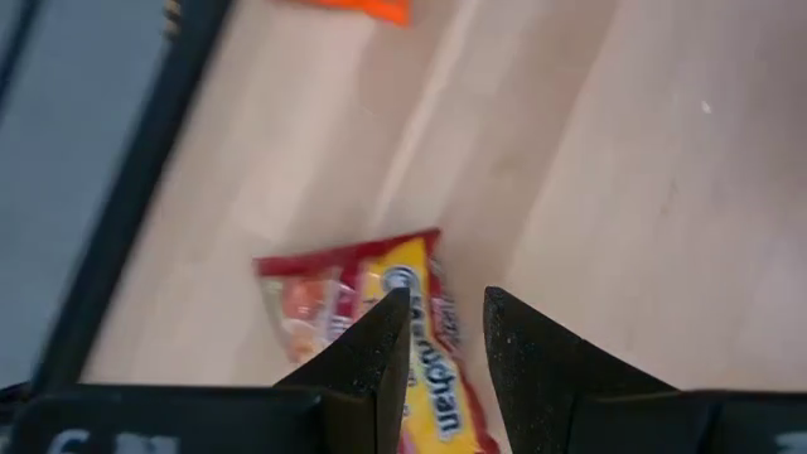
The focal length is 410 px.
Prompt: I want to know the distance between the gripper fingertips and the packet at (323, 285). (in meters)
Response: 0.138 m

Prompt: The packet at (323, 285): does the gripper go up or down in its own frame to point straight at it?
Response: down

